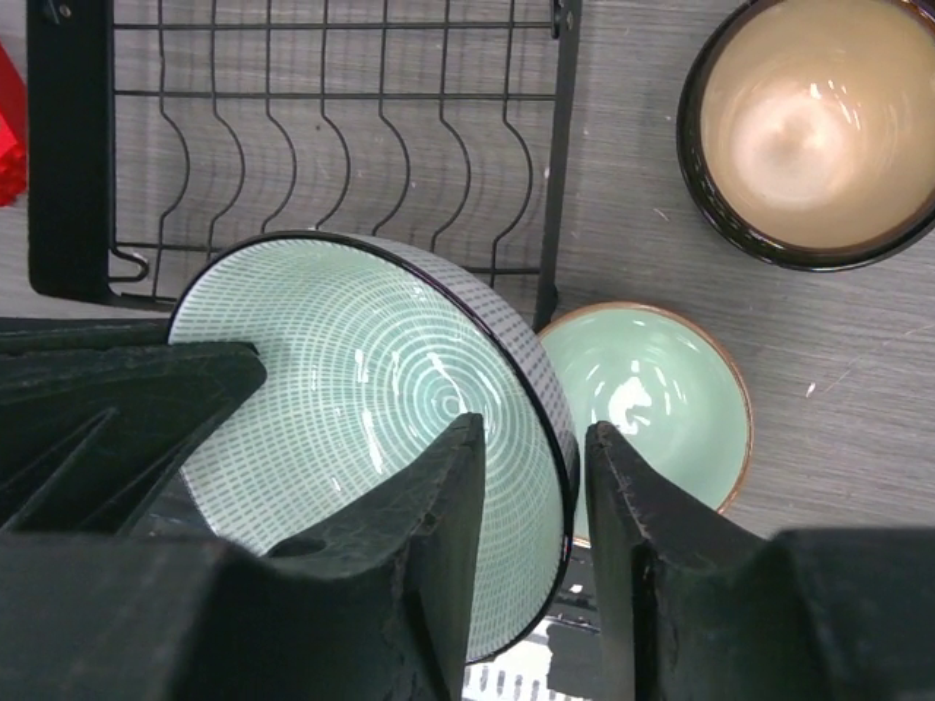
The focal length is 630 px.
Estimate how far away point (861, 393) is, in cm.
33.3
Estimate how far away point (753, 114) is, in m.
0.302
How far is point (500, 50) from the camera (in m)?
0.349
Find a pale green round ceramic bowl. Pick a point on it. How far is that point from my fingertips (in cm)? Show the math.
Where the fingertips would meet: pixel (533, 435), depth ≈ 14.9 cm
Pale green round ceramic bowl: pixel (650, 378), depth ≈ 32.2 cm
Ahead = object depth - fingertip depth = 32.2 - 14.9 = 17.3 cm
Right of the fingertips ≈ 5.6 cm
Down from the fingertips ≈ -0.8 cm
Straight-line distance = √(ahead² + right² + down²) = √(17.3² + 5.6² + (-0.8)²) = 18.2 cm
